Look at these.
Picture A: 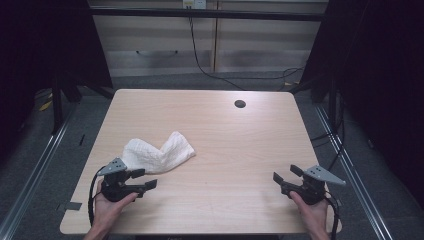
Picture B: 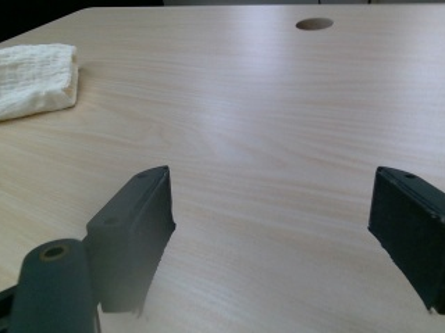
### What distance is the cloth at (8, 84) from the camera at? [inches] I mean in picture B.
approx. 13.2 in

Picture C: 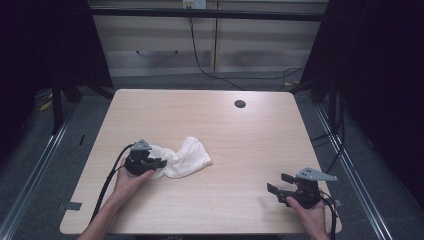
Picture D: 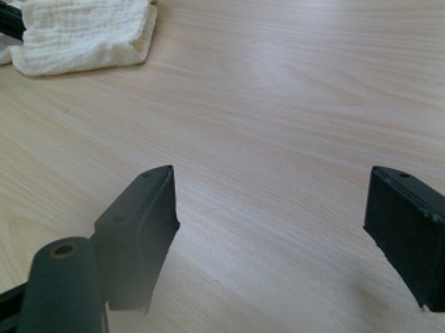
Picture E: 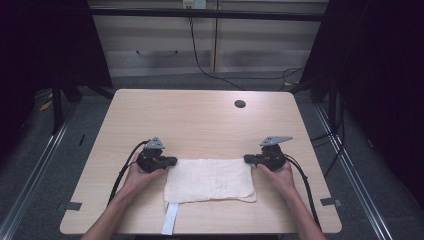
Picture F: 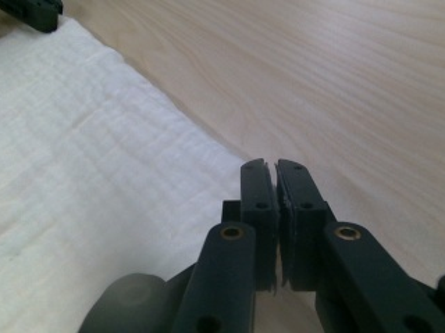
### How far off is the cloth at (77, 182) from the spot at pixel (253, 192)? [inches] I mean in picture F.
approx. 4.4 in

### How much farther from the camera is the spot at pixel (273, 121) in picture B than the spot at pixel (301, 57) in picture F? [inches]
2.9 in

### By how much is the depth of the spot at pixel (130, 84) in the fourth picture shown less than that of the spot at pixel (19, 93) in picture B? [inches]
2.9 in

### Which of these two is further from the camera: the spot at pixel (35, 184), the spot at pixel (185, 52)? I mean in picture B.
the spot at pixel (185, 52)

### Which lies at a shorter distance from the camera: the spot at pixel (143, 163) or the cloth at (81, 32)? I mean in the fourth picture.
the spot at pixel (143, 163)

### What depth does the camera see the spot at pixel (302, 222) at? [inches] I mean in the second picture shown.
approx. 6.6 in

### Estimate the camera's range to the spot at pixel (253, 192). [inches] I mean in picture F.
approx. 3.4 in

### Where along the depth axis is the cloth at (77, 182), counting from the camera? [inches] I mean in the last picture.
approx. 6.3 in

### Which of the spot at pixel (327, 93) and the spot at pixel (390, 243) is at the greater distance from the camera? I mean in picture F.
the spot at pixel (327, 93)

